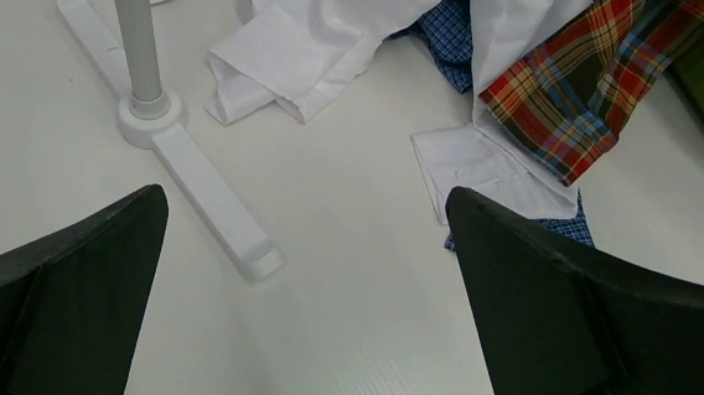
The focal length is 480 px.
Which half, top or bottom, does the plaid shirt at [567, 100] occupy after the frame is given a three-quarter turn clockwise?
Answer:
Top.
After a top-bottom mirror of this image, would the part of the plaid shirt at [567, 100] sit in the left or right half?
Answer:
Right.
